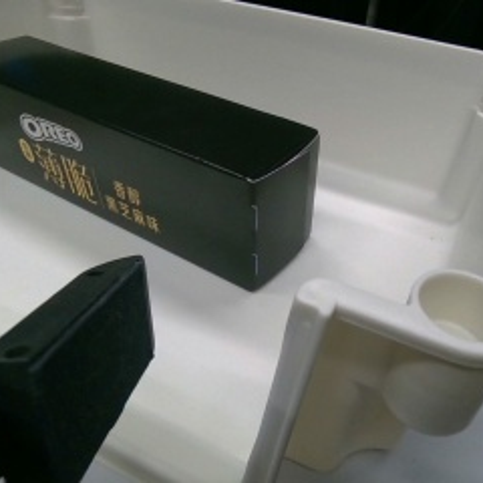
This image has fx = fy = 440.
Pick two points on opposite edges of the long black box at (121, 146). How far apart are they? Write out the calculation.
Real size ≈ 6.7 cm
Edges: (100, 213), (145, 75)
Apparent size = √((145 − 100)² + (213 − 75)²) = 145 px
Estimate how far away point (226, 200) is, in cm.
15.6
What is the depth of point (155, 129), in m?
0.165
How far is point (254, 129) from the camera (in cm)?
17.2
